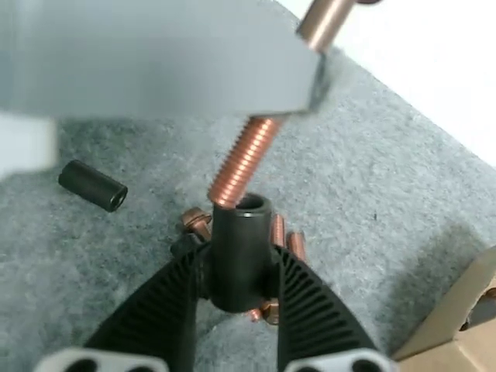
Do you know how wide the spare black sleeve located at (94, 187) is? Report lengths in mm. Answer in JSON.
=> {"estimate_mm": 18}
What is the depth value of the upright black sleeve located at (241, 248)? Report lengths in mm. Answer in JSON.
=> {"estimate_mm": 112}
